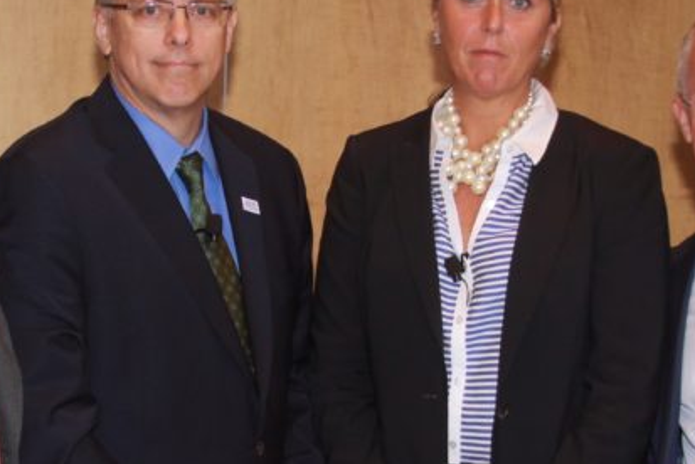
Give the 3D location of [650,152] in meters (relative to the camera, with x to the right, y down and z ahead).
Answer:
(0.57, -0.15, 2.80)

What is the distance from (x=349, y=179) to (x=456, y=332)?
1.33 feet

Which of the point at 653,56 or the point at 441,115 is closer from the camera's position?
the point at 441,115

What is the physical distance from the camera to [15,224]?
96.5 inches

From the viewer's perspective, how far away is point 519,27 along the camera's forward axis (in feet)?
9.00

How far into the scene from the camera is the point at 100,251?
2.45 m

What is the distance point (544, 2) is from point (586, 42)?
1329 mm

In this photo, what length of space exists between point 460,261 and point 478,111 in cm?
31

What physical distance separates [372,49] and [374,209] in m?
1.17

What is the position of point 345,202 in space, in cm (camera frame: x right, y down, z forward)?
(0, -6, 285)

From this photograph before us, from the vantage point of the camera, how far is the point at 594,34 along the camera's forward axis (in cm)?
408

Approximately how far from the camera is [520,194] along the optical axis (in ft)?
8.91

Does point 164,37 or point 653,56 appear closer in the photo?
point 164,37

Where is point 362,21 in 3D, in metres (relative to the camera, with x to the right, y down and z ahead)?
(0.04, -0.55, 3.88)

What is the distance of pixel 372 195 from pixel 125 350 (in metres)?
0.63

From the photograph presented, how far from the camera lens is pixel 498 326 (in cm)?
264

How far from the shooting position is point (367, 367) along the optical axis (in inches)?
110

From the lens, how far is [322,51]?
3.85 meters

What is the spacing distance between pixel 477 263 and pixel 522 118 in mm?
299

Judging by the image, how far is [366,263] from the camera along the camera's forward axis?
9.09 ft
